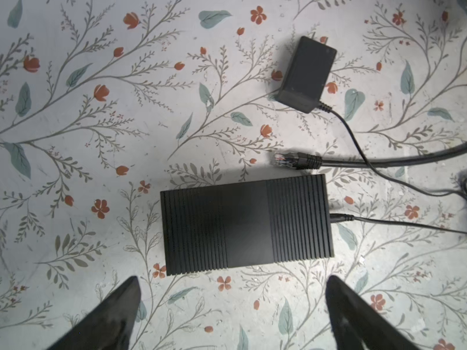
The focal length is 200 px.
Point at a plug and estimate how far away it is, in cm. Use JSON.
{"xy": [284, 159], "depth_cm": 18.2}
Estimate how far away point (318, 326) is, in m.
0.186
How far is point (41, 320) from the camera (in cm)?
18.4
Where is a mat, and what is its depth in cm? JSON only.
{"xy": [73, 181], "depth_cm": 19.0}
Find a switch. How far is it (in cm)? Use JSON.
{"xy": [246, 224], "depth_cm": 16.7}
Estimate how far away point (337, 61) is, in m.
0.197
